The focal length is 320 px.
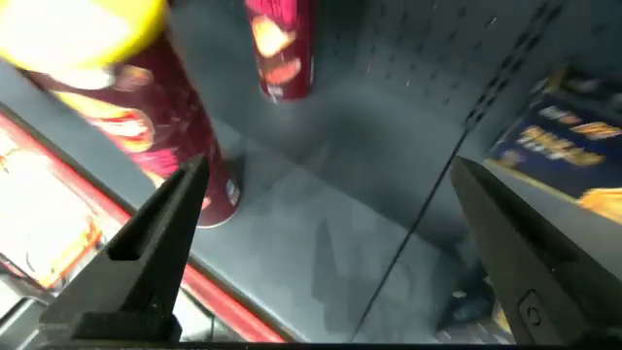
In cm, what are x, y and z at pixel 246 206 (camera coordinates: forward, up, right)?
(33.4, -3.5, -6.8)

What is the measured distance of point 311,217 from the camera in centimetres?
32.9

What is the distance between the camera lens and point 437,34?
0.323 m

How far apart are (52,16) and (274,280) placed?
0.244m

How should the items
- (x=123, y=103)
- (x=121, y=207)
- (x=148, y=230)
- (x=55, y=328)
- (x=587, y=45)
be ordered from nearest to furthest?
1. (x=55, y=328)
2. (x=148, y=230)
3. (x=123, y=103)
4. (x=587, y=45)
5. (x=121, y=207)

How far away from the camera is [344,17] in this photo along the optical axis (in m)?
0.370

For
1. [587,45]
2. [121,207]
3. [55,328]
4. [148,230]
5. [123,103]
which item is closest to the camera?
[55,328]

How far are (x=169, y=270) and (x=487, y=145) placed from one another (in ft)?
1.255

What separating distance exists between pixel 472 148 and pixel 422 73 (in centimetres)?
10.7

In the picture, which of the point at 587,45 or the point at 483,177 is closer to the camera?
the point at 483,177

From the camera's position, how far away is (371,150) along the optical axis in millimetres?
374

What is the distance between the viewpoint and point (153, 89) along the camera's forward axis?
16.2cm

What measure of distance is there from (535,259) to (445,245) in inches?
10.13

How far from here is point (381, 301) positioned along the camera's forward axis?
0.287 metres

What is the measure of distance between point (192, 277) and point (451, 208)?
0.892 feet

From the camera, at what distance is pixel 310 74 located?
38.5 centimetres

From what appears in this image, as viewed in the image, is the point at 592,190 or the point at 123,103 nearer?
the point at 123,103

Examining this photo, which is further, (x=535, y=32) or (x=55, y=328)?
(x=535, y=32)

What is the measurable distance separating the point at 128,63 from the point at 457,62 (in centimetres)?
31.1

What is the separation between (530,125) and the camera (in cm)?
29.7

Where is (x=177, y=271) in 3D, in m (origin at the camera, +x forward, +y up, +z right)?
(0.092, -0.029, -0.039)

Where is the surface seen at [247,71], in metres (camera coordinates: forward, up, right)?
(0.436, 0.140, -0.087)

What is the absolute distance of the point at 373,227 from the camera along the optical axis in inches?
12.75
